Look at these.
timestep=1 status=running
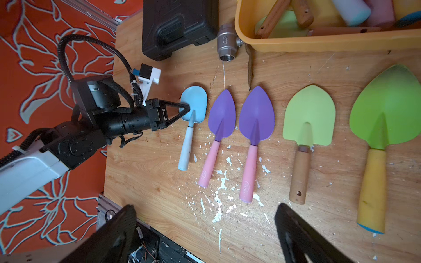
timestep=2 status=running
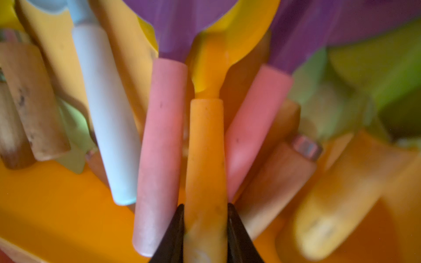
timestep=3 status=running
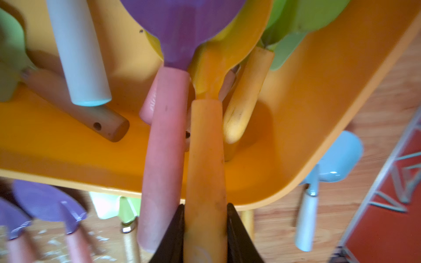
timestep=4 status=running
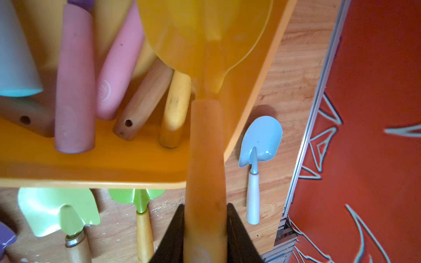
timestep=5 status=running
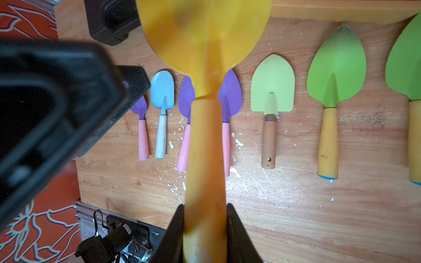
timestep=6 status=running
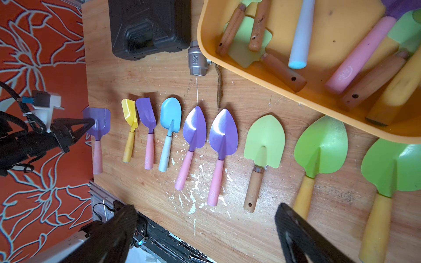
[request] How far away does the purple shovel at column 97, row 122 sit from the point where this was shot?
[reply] 491 millimeters.
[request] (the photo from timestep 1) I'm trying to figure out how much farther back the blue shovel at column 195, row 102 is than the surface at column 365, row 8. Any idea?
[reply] 188 millimeters.
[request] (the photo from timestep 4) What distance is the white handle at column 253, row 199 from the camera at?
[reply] 267 millimeters.
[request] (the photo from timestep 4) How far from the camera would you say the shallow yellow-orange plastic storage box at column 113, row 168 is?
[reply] 126 millimeters.
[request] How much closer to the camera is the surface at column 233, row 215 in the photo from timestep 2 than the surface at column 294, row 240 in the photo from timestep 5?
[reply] 216 millimeters.
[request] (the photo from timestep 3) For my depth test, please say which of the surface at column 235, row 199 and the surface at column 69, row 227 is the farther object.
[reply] The surface at column 69, row 227.
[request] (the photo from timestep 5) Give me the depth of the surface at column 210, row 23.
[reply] 94 millimeters.
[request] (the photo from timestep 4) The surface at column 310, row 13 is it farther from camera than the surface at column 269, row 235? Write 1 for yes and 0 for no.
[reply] 0
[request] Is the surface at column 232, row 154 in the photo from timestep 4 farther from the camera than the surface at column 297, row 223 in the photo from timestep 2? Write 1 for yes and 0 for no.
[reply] 1
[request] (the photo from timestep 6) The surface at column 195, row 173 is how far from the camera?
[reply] 402 millimeters.
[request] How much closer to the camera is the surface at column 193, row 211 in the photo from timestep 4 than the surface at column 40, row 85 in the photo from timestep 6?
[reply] 471 millimeters.
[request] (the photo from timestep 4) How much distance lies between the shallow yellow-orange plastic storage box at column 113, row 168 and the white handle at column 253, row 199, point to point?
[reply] 234 millimeters.
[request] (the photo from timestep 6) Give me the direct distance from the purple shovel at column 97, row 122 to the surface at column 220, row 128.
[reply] 423 millimeters.
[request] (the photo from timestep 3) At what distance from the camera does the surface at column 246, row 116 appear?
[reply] 129 millimeters.
